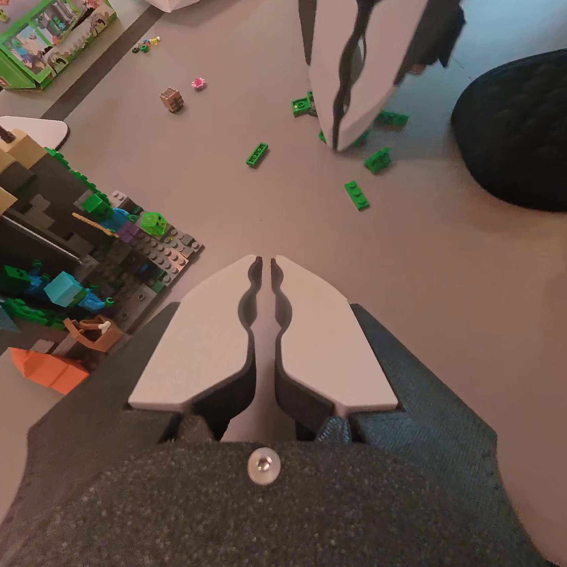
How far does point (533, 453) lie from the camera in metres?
0.13

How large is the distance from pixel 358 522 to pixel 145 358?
59 millimetres

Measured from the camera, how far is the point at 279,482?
4.8 centimetres

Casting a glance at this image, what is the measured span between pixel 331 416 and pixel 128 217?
0.20 metres

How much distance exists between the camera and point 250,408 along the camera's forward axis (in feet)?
0.50

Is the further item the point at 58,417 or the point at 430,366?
the point at 430,366

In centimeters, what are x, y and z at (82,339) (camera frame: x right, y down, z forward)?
(-11.8, 3.2, 15.3)

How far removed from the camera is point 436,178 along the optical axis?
0.19m

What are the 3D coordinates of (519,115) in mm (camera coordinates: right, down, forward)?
(148, -107, 179)

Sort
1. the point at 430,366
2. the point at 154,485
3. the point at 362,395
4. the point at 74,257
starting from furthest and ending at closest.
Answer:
the point at 74,257 > the point at 430,366 > the point at 362,395 > the point at 154,485

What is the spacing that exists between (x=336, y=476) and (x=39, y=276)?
0.22 metres

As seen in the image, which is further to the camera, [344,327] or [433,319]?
[433,319]

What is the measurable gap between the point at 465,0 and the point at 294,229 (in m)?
0.30

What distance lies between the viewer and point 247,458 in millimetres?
50

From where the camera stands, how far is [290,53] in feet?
0.94

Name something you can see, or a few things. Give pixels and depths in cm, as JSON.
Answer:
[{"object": "brick model", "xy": [49, 252], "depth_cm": 18.0}]

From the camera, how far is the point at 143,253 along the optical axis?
0.20 m

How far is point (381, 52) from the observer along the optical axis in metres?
0.16
